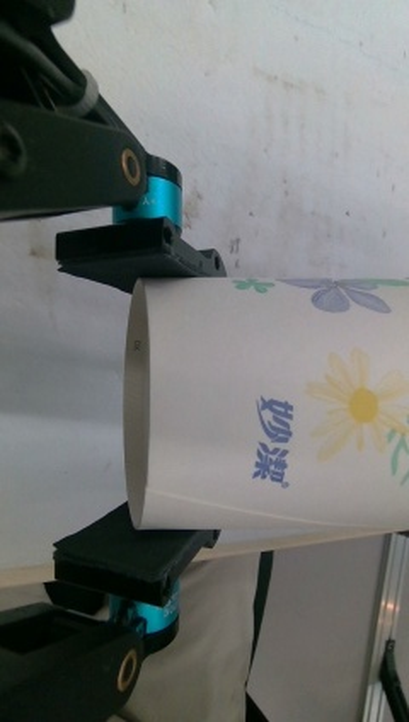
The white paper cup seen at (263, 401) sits 2.4 inches from the camera.
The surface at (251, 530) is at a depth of 8.2 inches.
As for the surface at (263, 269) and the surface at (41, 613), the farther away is the surface at (263, 269).
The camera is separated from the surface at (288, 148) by 8.2 inches.
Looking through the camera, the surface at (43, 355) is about 6.4 inches away.
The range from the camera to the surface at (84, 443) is 6.7 inches.
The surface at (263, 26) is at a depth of 7.9 inches.
